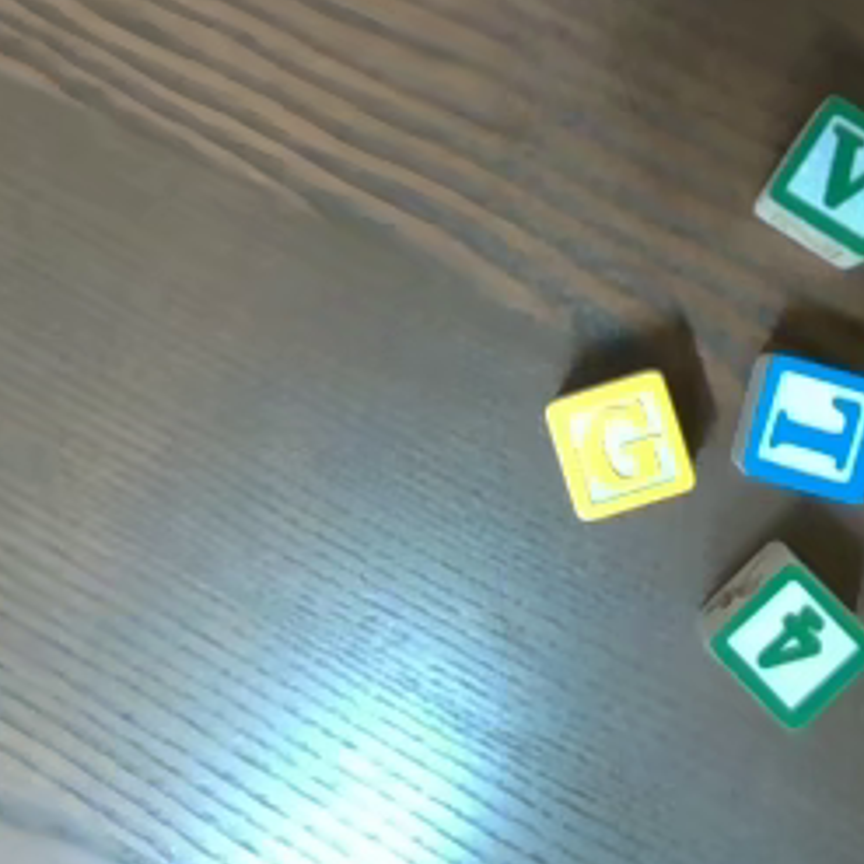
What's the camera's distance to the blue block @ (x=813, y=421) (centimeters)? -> 27.1 cm
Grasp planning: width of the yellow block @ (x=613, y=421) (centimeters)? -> 3.0 cm
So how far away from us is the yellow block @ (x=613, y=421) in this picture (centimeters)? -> 27.6 cm
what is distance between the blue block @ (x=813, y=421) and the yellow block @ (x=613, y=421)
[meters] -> 0.047 m
